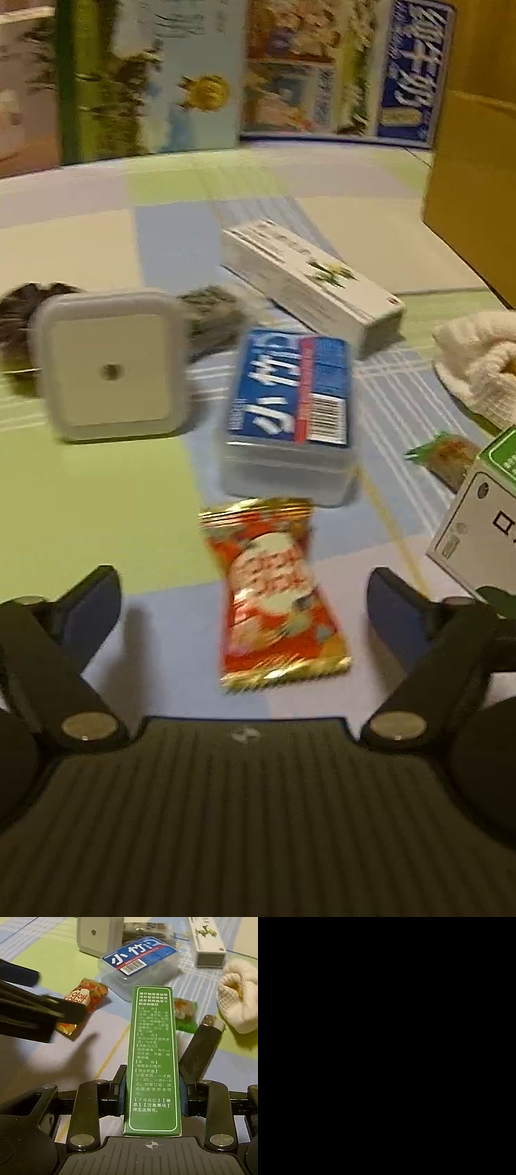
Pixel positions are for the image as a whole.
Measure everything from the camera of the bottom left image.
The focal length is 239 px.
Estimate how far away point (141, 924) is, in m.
0.327
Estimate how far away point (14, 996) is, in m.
0.122
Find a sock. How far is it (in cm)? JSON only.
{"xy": [251, 998], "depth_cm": 19.3}
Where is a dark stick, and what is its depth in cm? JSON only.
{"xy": [202, 1045], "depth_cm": 20.7}
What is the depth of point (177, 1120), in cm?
10.2
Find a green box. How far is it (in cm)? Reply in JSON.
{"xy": [153, 1058], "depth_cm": 12.4}
